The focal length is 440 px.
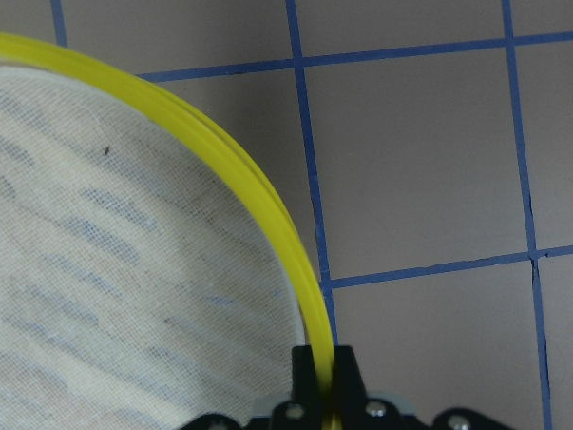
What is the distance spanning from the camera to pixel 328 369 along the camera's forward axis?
0.476ft

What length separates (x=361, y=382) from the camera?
13.0 centimetres

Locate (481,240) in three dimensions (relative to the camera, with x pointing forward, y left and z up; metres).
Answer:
(0.487, -0.217, -0.028)

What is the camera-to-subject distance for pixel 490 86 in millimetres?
475

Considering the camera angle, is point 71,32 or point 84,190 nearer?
point 84,190

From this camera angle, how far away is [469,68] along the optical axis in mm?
472

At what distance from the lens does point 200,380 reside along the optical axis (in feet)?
0.665

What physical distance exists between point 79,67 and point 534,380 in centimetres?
55.8

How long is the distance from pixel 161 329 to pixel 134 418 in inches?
1.73

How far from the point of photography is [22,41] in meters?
0.145

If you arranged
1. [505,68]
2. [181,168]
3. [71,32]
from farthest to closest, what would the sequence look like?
[505,68]
[71,32]
[181,168]

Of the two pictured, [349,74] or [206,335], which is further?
[349,74]

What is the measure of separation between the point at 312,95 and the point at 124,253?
0.320 m

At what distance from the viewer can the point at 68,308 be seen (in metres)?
0.194

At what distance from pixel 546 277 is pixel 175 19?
1.620ft

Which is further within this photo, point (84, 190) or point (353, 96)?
point (353, 96)

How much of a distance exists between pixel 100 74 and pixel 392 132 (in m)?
0.372

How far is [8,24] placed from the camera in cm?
43.6

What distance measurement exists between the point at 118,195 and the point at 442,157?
1.246 feet

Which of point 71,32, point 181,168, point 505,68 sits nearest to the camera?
point 181,168

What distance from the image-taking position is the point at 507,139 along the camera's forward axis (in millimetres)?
481

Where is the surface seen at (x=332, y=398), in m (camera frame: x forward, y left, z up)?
(0.145, -0.015, -0.060)

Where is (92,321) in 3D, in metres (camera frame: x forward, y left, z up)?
(0.196, 0.086, -0.047)
